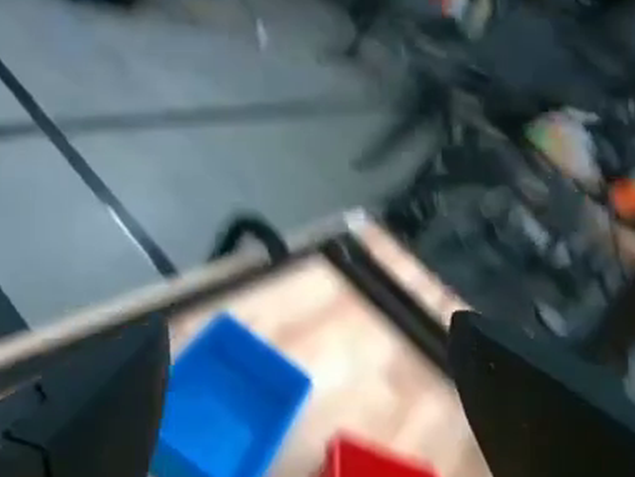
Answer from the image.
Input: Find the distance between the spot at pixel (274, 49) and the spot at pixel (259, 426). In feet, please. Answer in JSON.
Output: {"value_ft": 13.9}
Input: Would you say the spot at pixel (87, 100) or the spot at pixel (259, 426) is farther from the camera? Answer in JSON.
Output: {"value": "spot at pixel (87, 100)"}
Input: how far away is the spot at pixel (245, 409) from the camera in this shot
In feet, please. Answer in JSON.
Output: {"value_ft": 1.7}
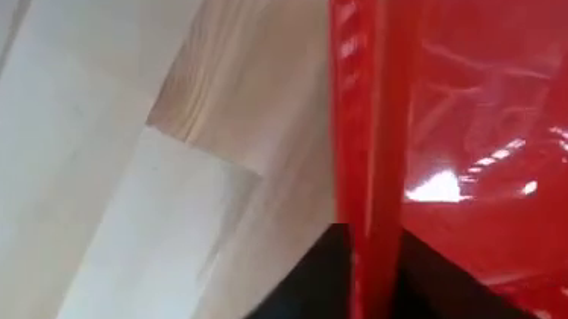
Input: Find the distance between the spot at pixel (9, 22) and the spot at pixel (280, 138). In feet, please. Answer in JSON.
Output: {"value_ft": 0.3}
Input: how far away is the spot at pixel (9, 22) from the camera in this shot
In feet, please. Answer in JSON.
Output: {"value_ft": 0.5}
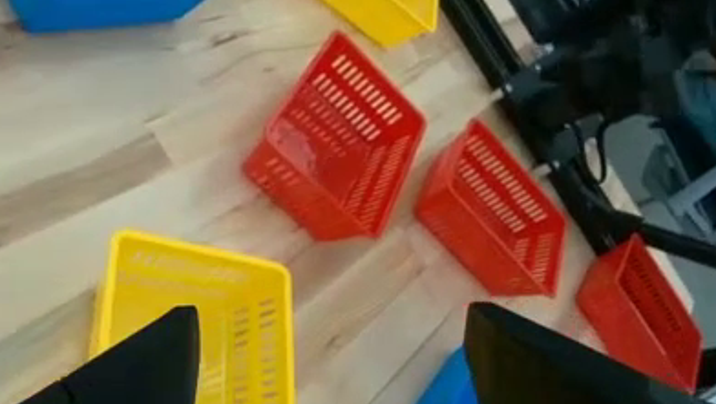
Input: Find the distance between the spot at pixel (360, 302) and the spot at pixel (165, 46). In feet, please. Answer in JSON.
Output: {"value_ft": 0.8}
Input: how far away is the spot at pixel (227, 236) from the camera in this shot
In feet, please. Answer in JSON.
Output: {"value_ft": 1.3}
